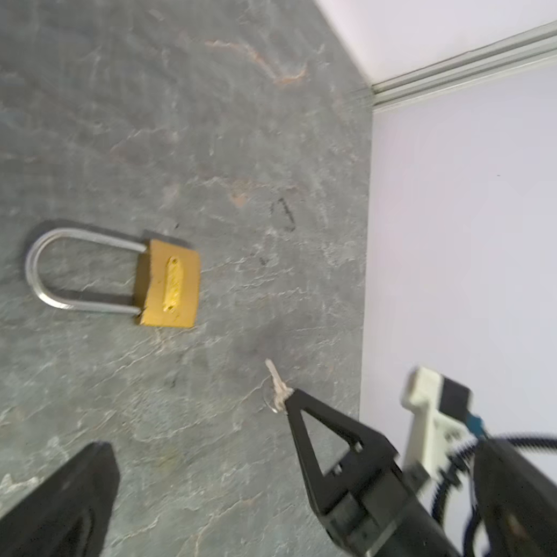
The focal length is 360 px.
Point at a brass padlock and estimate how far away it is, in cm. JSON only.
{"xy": [165, 301], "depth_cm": 25.8}
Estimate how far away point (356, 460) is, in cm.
25.5
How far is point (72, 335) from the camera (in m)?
0.222
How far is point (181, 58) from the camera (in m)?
0.301
